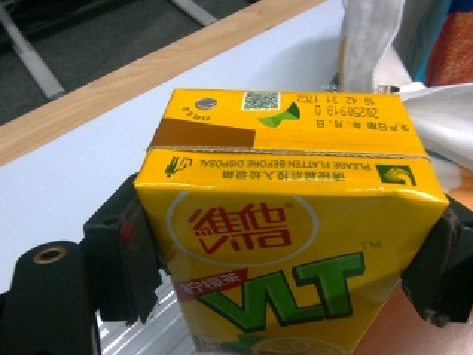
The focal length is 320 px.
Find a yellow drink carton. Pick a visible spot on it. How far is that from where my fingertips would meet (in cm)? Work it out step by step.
Where the fingertips would meet: pixel (270, 200), depth ≈ 11.4 cm
Yellow drink carton: pixel (287, 245), depth ≈ 8.2 cm
Ahead = object depth - fingertip depth = 8.2 - 11.4 = -3.2 cm
Right of the fingertips ≈ 0.2 cm
Down from the fingertips ≈ 0.9 cm
Distance = √(ahead² + right² + down²) = √((-3.2)² + 0.2² + 0.9²) = 3.3 cm
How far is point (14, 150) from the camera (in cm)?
31.8
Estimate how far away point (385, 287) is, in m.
0.090
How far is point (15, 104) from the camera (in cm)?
123.9
